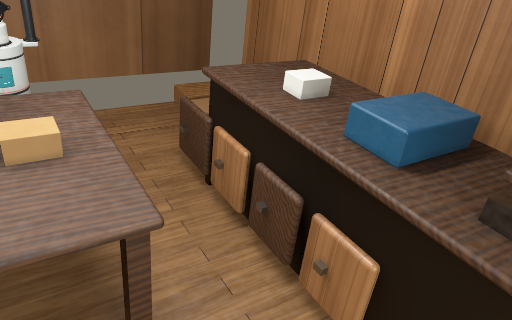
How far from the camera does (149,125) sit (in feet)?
12.768

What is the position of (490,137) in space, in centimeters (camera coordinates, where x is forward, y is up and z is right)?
(214.3, 11.9, 124.0)

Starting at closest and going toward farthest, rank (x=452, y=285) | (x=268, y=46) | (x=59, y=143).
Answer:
(x=452, y=285) < (x=59, y=143) < (x=268, y=46)

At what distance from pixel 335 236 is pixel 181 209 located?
4.296 feet

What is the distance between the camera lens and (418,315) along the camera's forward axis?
1589 mm

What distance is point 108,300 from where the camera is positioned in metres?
2.078

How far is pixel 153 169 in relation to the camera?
10.545ft

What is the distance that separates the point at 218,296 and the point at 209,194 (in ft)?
3.149

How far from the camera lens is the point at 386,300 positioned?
5.650ft

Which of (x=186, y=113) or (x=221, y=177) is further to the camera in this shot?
(x=186, y=113)

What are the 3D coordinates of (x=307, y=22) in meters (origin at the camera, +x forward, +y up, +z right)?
(3.186, 1.081, 0.405)

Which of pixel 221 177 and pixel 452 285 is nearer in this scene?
pixel 452 285

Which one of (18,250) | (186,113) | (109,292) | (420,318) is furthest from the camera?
(186,113)

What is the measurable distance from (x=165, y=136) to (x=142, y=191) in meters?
2.186

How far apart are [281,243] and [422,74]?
4.276ft

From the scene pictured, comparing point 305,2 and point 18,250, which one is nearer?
point 18,250

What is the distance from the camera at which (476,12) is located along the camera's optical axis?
2.088 m

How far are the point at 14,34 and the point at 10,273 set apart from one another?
119.81 inches

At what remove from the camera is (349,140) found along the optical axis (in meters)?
1.945

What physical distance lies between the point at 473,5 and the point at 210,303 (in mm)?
2066

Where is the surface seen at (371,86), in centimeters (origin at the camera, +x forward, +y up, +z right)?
(275.9, 50.0, 78.6)

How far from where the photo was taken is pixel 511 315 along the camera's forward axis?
1.272 meters

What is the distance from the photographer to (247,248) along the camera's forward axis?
253.2cm
